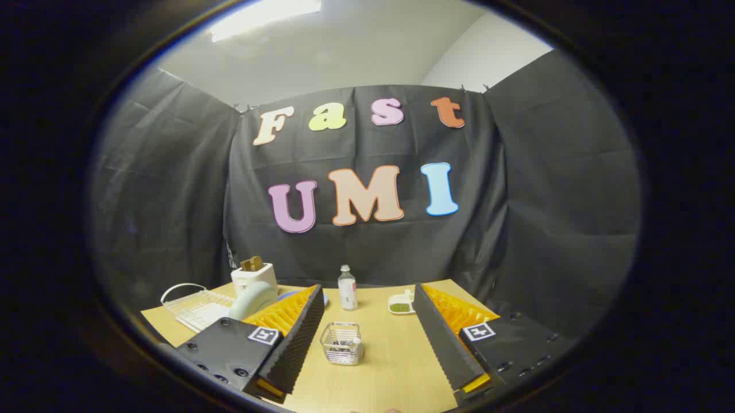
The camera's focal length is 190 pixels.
nearest to cam (point x=522, y=286|point x=284, y=97):
point x=522, y=286
point x=239, y=273 behind point x=275, y=340 (depth) (meters):
0.47
Euclidean distance point x=311, y=154 to point x=358, y=213 (meters):
0.45
depth reading for point x=311, y=154 (meters):
0.93
point x=530, y=250 camera distance (meters):
0.66
sensor-to-point x=358, y=213 distance (meters):
0.92
spatial distance point x=239, y=273 to point x=530, y=250 (meters):
1.27
